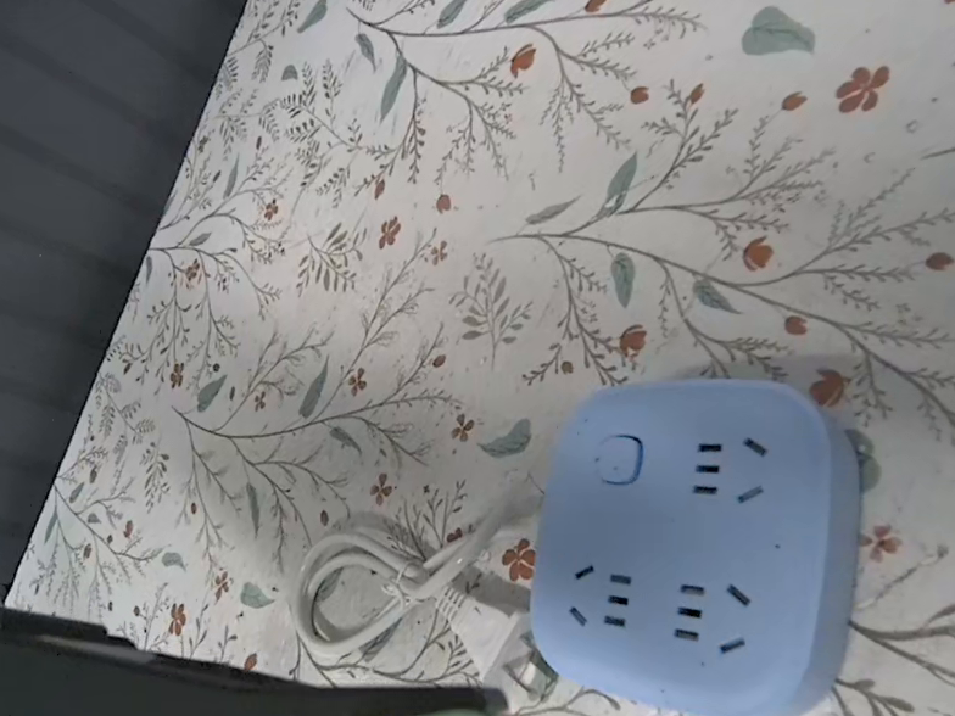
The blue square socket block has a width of 0.103 metres.
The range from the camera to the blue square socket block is 0.252 metres.
